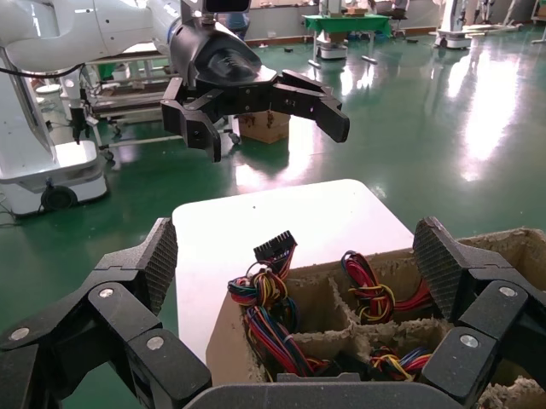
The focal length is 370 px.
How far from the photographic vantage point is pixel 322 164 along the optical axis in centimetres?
279.7

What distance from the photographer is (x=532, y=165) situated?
105.37 inches

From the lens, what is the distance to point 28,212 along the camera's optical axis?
2.192m

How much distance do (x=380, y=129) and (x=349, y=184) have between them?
2.390 metres

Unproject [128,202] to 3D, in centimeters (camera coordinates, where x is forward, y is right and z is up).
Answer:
(239.6, -93.8, 1.4)

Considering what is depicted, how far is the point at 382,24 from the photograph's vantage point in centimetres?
556.2

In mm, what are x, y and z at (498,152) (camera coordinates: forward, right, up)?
(2864, 1733, 397)

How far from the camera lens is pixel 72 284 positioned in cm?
177.5

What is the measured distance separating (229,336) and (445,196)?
2.325 metres

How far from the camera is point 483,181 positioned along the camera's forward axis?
2522 mm

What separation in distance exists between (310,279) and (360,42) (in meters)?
6.993

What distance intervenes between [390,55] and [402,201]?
411.6 cm

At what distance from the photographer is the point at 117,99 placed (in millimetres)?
2718

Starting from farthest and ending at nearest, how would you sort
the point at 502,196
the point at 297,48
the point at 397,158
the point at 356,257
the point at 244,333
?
1. the point at 297,48
2. the point at 397,158
3. the point at 502,196
4. the point at 356,257
5. the point at 244,333

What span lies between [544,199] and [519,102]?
193.4 cm

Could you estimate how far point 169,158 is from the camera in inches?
115.47

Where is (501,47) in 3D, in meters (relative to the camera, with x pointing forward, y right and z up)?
(5.864, 3.587, 2.477)

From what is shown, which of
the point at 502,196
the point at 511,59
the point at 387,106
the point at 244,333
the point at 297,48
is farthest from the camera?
the point at 297,48

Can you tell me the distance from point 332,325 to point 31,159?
2.066 m

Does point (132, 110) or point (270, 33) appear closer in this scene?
point (132, 110)

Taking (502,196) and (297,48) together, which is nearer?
(502,196)

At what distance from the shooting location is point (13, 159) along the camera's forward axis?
1915mm
